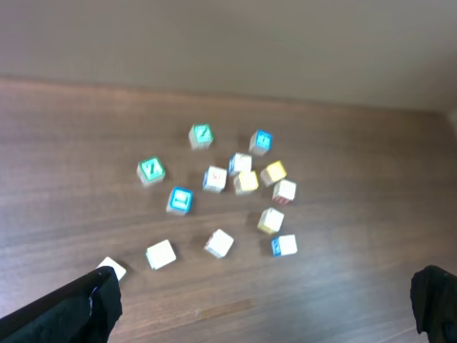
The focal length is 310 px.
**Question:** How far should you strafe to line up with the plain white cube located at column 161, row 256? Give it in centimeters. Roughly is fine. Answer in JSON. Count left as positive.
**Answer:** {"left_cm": 16}

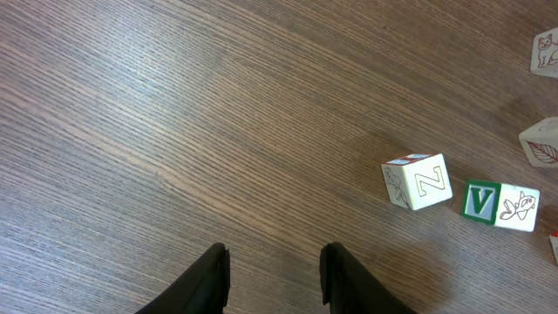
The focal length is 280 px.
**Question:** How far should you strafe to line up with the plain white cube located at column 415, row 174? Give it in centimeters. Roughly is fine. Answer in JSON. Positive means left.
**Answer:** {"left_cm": -9}

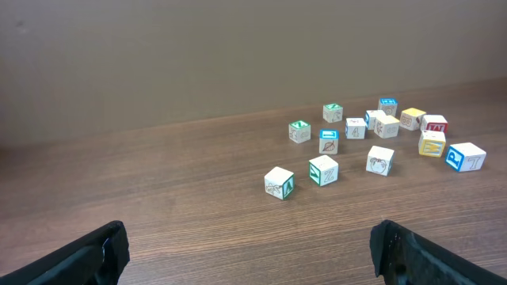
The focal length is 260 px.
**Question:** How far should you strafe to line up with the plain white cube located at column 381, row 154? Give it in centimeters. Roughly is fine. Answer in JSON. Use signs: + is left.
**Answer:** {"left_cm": -19}

